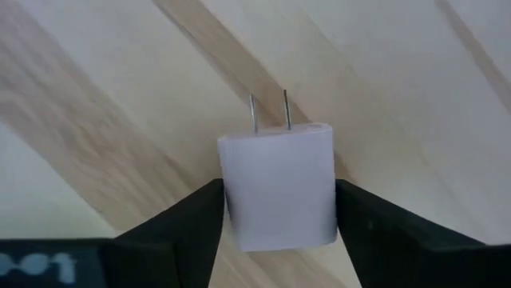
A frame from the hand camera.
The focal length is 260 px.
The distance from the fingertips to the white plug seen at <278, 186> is 2.1 centimeters.
